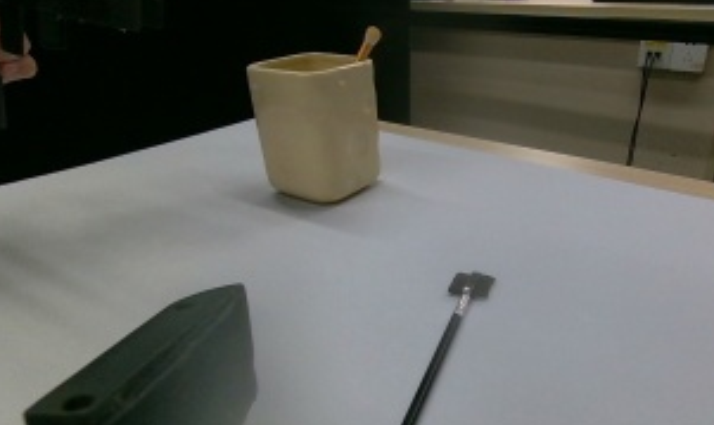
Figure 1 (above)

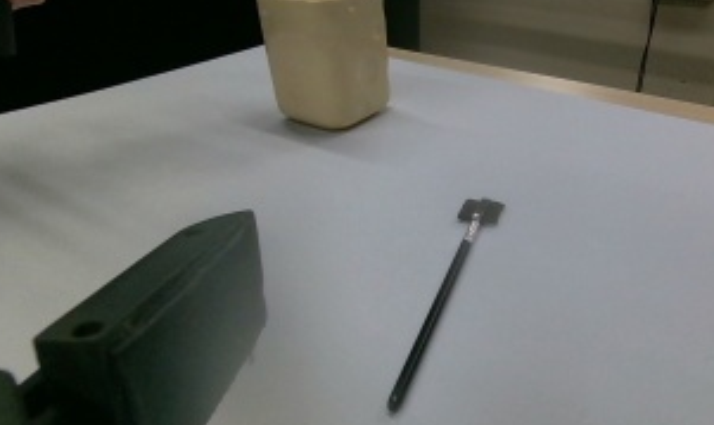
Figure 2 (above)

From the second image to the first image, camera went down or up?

up

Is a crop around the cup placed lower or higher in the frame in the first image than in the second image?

lower

